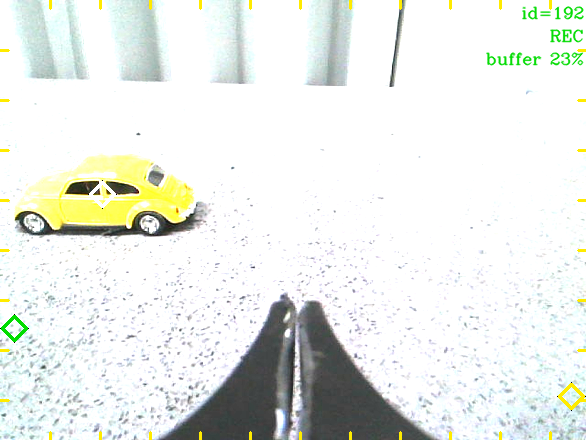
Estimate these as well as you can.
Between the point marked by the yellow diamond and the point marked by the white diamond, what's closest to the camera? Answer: The point marked by the yellow diamond is nearer the lens.
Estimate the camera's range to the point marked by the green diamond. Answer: Looks like 8.2in.
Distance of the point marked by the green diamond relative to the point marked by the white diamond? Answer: They're about 3.6in apart.
